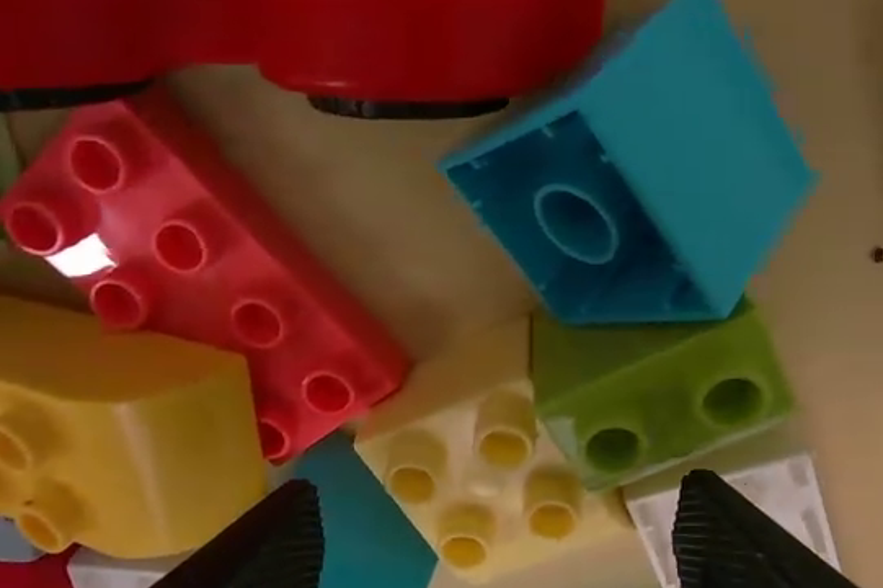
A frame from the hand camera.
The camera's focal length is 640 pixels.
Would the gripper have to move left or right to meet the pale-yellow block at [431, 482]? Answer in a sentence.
To line up with the pale-yellow block at [431, 482], the gripper must shift left.
